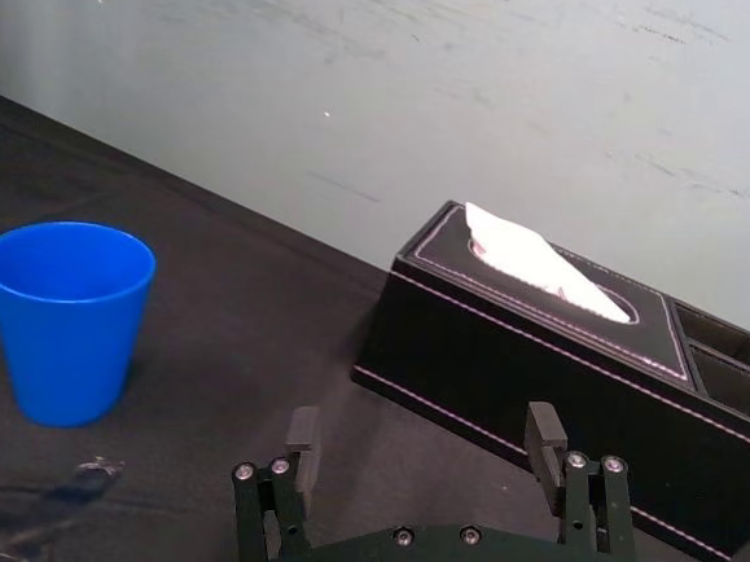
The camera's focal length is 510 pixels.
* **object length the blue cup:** 4 in
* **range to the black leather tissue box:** 10 in
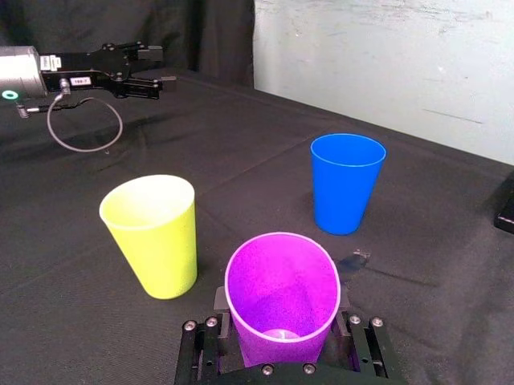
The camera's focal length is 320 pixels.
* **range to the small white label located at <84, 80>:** 15 in
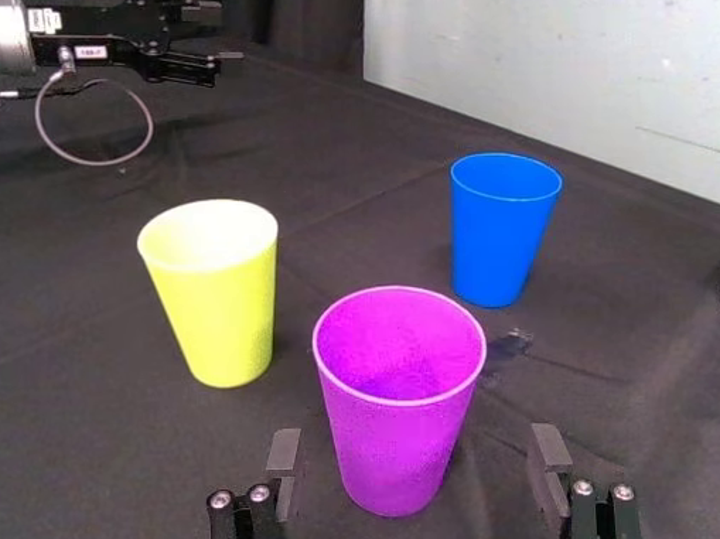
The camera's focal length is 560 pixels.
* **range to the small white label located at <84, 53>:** 16 in
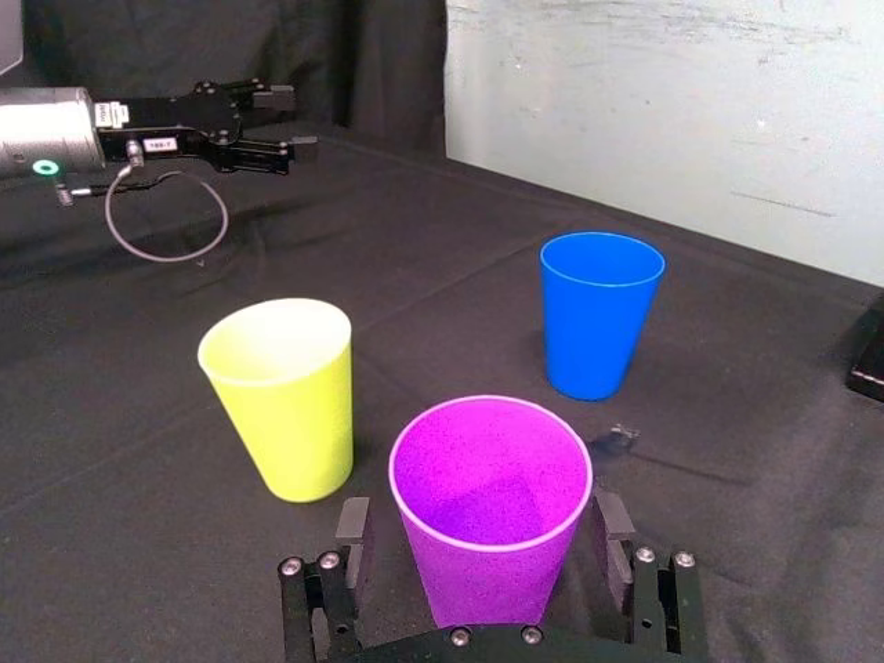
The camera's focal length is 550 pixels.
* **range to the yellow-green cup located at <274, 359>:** 10 in
